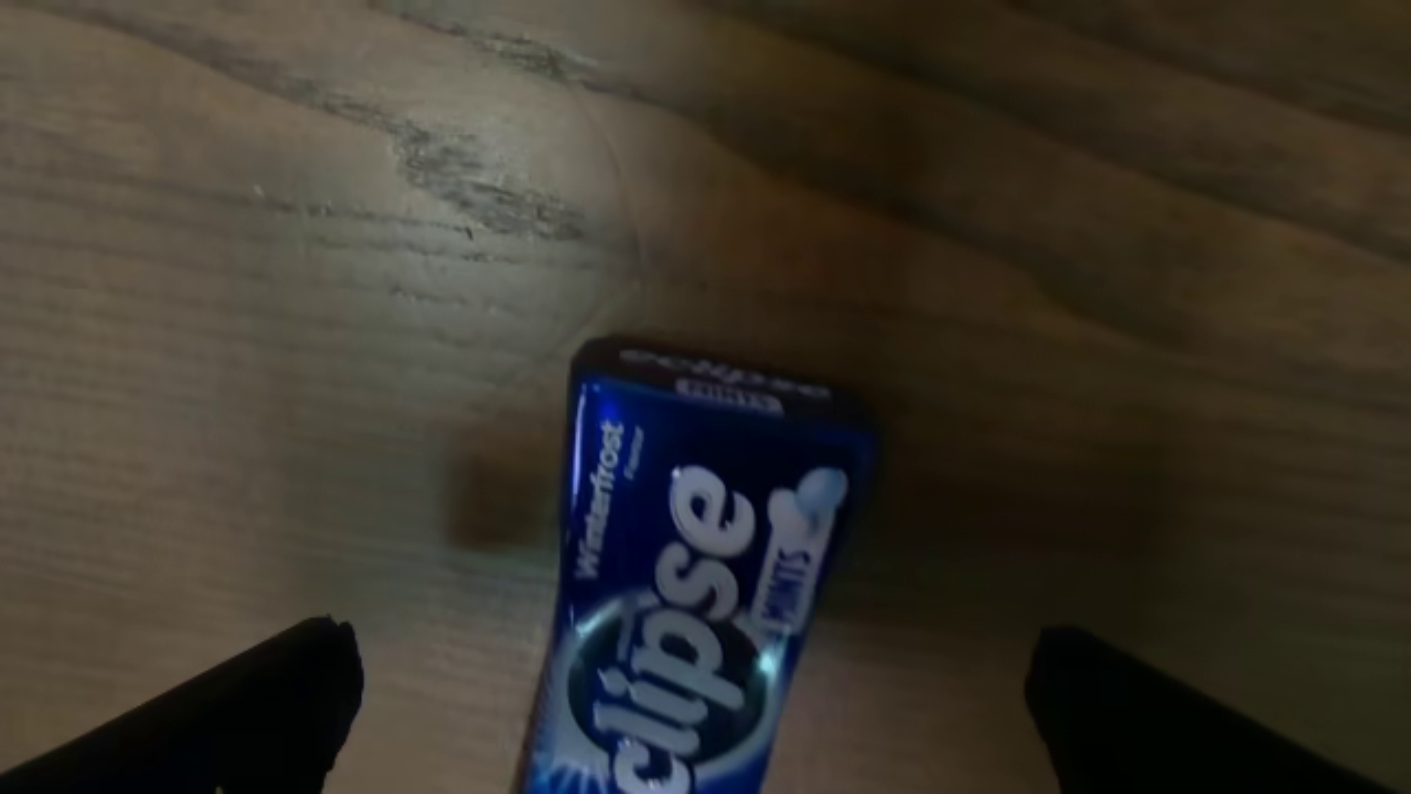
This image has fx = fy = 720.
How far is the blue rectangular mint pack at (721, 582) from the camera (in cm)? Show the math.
Physical size ≈ 3.3 cm
Edges: (560, 563), (814, 593)
Size in the image = √((814 − 560)² + (593 − 563)²) = 256 px
Depth = focal length × physical size ÷ size in the image = 720 × 3.3 ÷ 256 = 9.3 cm
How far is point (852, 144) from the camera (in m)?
0.100
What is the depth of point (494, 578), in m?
0.121
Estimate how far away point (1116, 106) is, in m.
0.098
